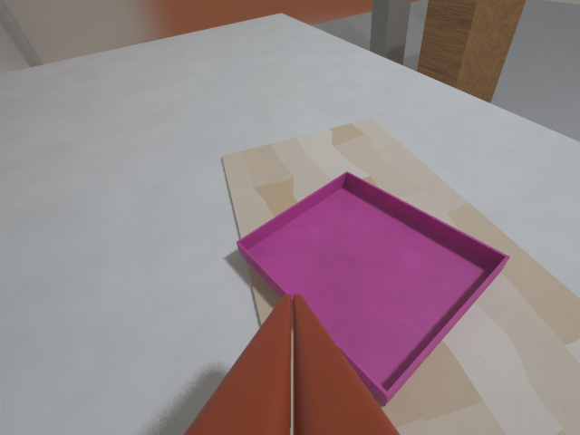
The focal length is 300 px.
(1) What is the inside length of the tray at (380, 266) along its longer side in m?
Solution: 0.145 m
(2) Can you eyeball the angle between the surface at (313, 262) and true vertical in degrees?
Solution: 90 degrees
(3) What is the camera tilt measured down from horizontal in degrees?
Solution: 43 degrees
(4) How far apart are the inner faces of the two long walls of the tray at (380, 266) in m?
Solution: 0.125 m
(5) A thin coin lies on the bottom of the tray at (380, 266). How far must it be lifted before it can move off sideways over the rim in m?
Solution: 0.014 m
